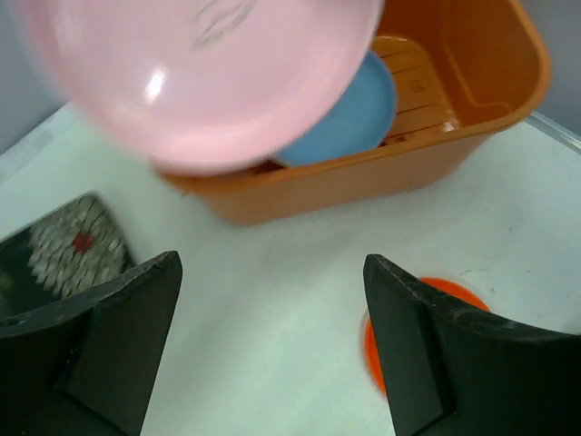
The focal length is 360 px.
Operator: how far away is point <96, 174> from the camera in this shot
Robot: Approximately 49.8 centimeters.
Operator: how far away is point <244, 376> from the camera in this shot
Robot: Approximately 40.4 centimeters.
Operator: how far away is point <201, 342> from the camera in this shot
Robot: Approximately 41.8 centimeters.
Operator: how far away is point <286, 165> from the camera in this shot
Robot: Approximately 43.3 centimeters.
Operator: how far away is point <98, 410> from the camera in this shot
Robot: Approximately 8.8 centimeters.
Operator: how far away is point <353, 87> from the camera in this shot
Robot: Approximately 47.3 centimeters.
